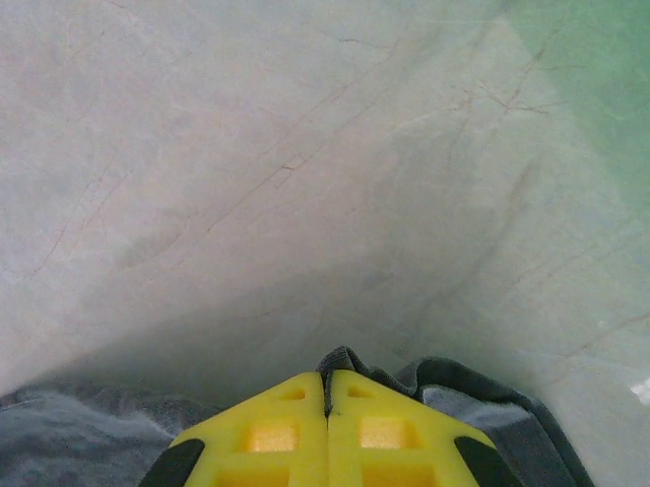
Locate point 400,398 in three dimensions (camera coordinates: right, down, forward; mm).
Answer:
(15, 29, 76)

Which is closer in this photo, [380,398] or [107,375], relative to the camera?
[380,398]

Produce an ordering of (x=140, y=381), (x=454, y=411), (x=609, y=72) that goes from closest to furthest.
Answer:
(x=609, y=72), (x=454, y=411), (x=140, y=381)

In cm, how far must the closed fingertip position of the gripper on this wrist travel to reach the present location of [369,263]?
8.4

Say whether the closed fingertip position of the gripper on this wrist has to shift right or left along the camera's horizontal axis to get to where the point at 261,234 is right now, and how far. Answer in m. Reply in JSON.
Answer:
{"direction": "left", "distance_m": 0.028}

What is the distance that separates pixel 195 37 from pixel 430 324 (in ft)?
0.517

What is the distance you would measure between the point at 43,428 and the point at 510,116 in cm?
29.8

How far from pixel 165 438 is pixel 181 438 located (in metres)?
0.176

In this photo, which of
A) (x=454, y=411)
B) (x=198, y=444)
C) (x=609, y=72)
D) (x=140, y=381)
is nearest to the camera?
(x=198, y=444)

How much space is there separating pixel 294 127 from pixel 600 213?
12.1cm

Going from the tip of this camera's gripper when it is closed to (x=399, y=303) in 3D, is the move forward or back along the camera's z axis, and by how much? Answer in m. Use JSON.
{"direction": "forward", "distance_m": 0.077}

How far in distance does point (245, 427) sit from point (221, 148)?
13.4cm

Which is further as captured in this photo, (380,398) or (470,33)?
(470,33)

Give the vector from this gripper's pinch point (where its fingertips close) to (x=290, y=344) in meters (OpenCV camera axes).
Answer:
(-0.015, 0.012, 0.095)

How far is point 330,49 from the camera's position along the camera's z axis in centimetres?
15.6

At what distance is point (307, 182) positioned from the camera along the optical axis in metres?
0.170

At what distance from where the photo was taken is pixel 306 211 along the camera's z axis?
17.2 cm

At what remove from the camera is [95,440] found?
230 mm

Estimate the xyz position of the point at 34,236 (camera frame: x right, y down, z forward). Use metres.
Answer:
(-0.156, -0.004, 0.215)

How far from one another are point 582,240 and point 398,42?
0.332ft

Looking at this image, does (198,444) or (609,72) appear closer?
(198,444)

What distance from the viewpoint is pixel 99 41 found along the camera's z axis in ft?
0.593

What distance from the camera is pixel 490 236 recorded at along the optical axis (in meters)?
0.155

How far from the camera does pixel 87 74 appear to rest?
0.610ft

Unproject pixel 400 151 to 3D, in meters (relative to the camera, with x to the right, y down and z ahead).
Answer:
(0.032, -0.037, 0.157)

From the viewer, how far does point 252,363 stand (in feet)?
0.642

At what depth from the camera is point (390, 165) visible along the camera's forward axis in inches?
6.27
